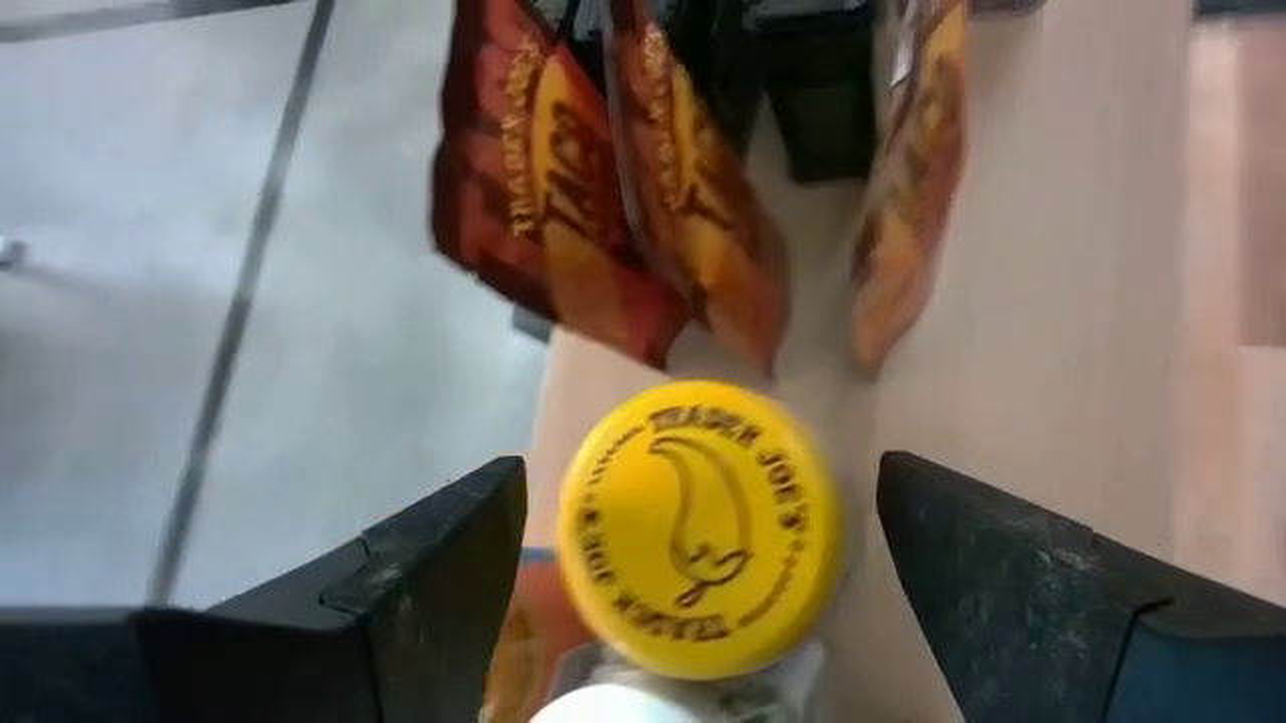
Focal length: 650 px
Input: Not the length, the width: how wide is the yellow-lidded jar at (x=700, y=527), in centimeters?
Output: 4.8 cm
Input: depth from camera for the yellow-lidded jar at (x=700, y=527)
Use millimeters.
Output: 107 mm, roughly.
